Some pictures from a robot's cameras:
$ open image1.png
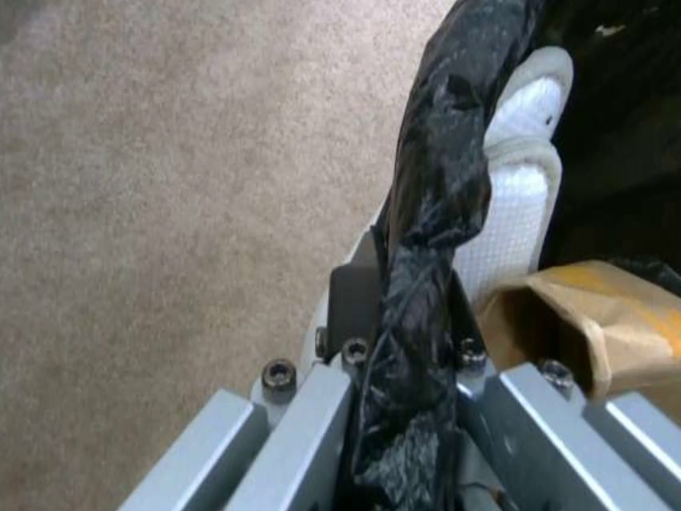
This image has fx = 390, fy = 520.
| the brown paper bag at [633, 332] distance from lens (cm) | 13 |
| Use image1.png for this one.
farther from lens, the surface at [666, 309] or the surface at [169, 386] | surface at [169, 386] |
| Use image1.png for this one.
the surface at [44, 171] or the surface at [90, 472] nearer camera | surface at [90, 472] |
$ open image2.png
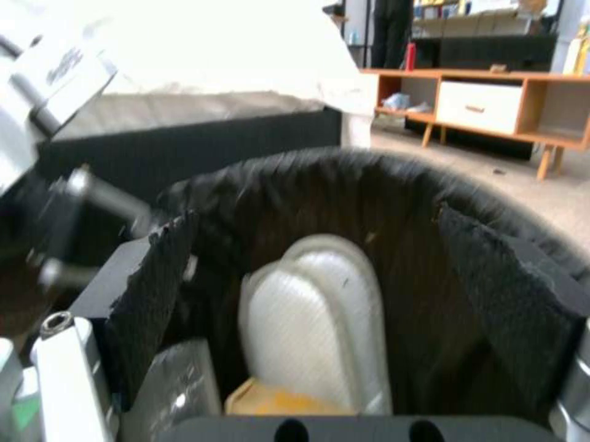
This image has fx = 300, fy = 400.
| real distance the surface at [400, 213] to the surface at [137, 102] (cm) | 55 |
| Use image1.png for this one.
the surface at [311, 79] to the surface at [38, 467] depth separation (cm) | 23 |
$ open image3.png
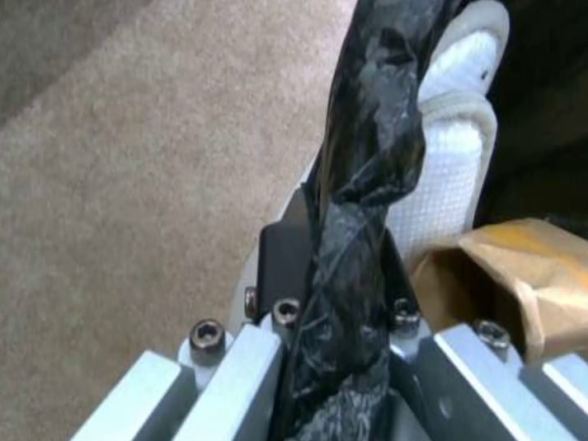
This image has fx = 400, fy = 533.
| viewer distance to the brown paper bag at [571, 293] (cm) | 13 |
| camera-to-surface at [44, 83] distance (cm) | 48 |
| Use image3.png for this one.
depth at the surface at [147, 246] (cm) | 44 |
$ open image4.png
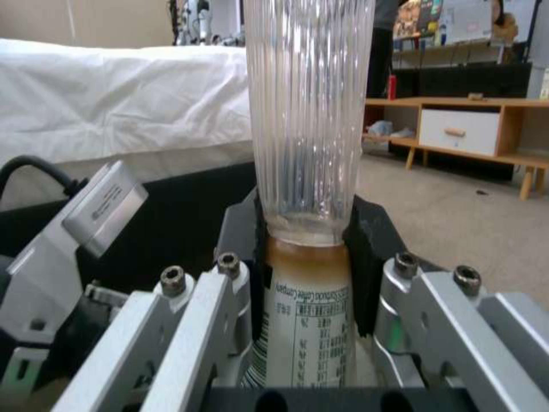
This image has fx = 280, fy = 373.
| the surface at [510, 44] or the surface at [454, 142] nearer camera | surface at [454, 142] |
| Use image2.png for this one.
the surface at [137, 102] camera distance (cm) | 57 |
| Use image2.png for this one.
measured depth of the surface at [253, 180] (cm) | 22 |
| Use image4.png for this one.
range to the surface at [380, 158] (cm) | 232 |
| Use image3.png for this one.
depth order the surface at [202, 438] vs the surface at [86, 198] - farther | surface at [86, 198] |
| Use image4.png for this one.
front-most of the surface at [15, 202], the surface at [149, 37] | surface at [15, 202] |
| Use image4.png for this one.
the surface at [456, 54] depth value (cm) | 284 |
